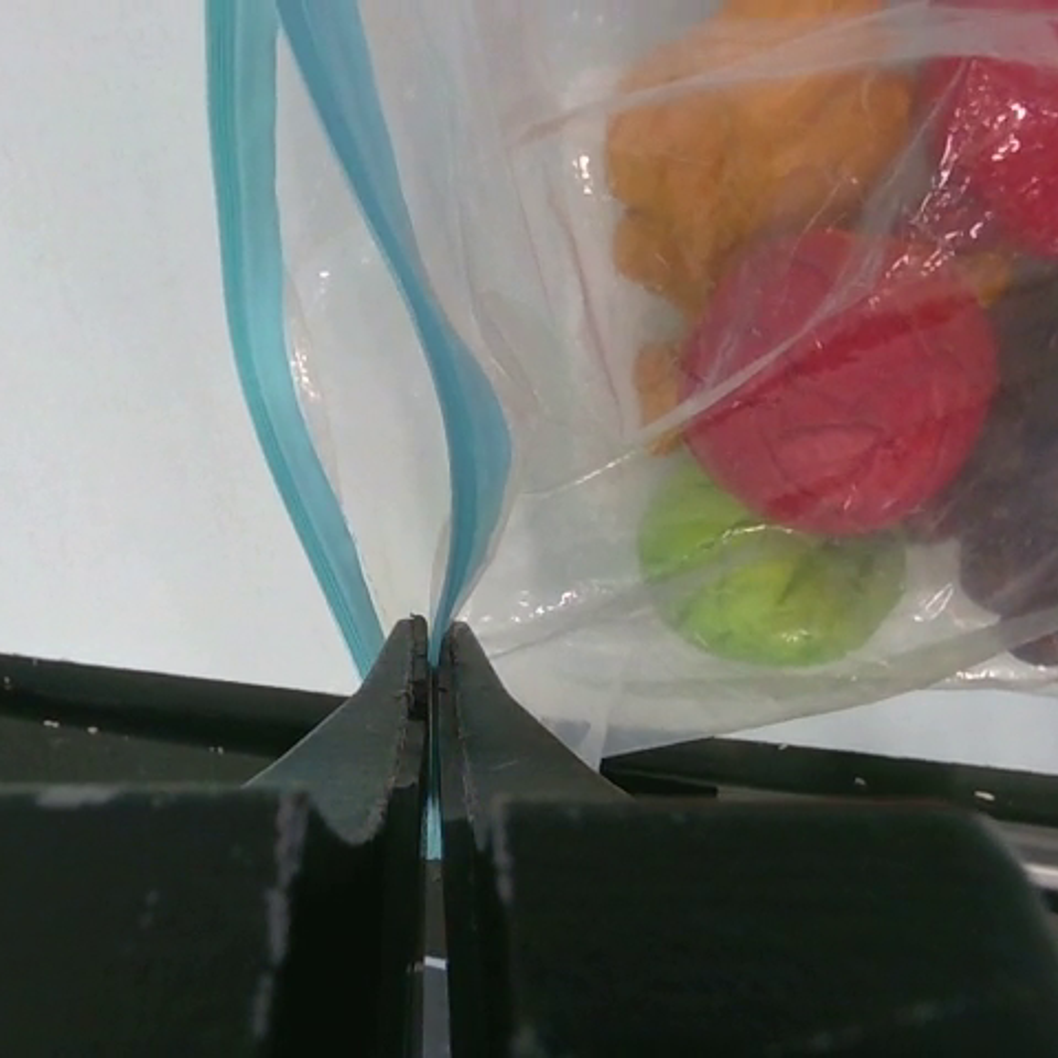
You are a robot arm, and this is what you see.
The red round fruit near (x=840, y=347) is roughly 0.08 m across.
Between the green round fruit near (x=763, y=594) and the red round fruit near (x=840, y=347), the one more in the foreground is the red round fruit.
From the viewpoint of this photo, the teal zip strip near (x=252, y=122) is 0.28 m away.
